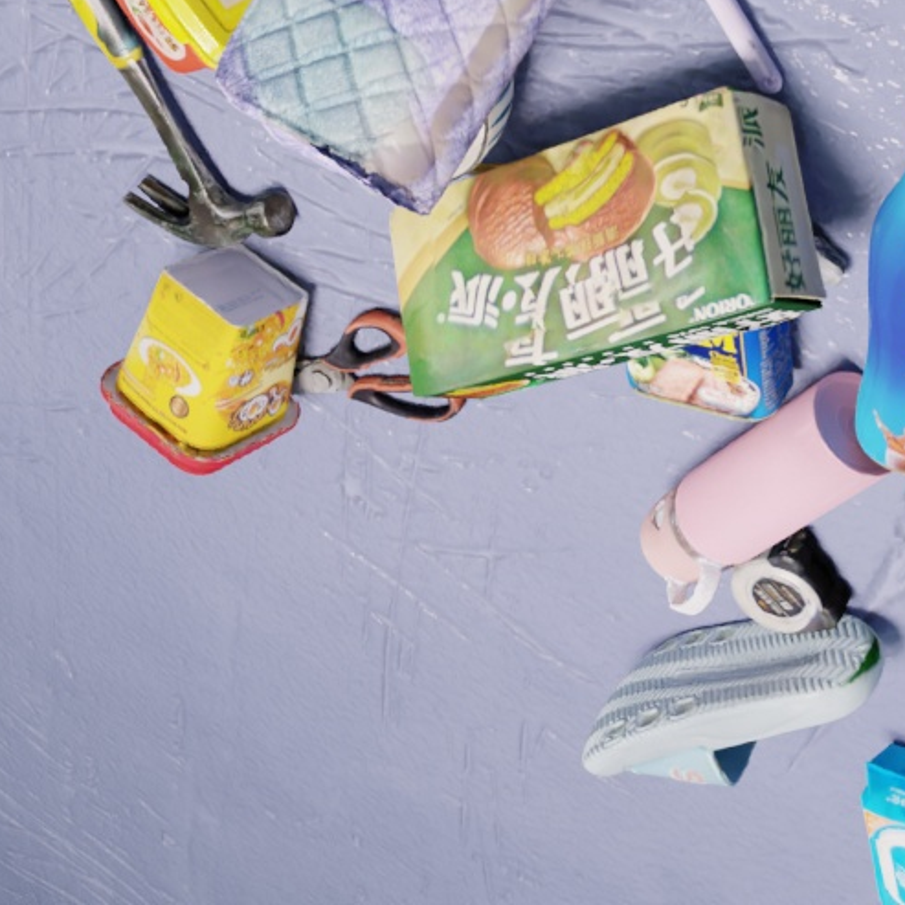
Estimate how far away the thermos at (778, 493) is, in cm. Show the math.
Opposite edges: (640, 545), (861, 380)
Physical span across the view ~ 16.5 cm
Span in pixels = sqrt((861 - 640)**2 + (545 - 380)**2) = 276 px
Focal length ~ 1680 px
Distance from the camera = focal length * physical span / span in pixels = 1680 * 16.5 / 276 = 100.4 cm
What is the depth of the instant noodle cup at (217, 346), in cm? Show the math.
Opposite edges: (276, 266), (164, 457)
Physical span across the view ~ 15.3 cm
Span in pixels = sqrt((276 - 164)**2 + (457 - 266)**2) = 221 px
Distance from the camera = focal length * physical span / span in pixels = 1680 * 15.3 / 221 = 116.3 cm
